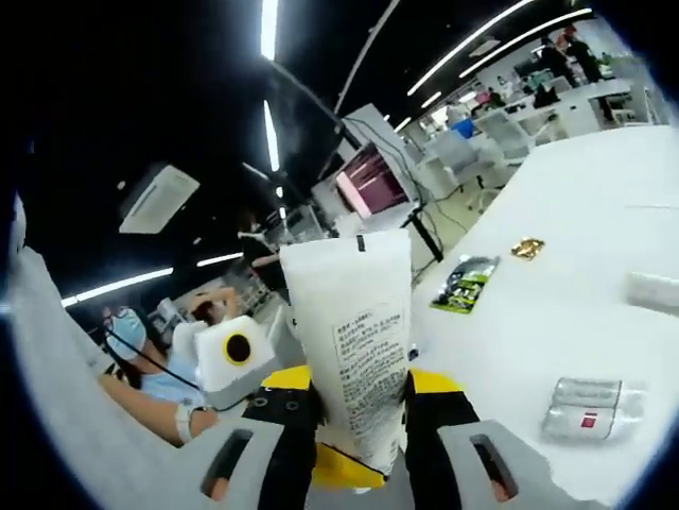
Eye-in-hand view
the spot at pixel (508, 363) distance from lens = 22.0 centimeters
the spot at pixel (417, 95) depth (from camera) = 413.5 centimeters
camera range to the spot at pixel (294, 358) = 58.7 centimeters
shallower of the spot at pixel (520, 233) and the spot at pixel (219, 417) = the spot at pixel (219, 417)
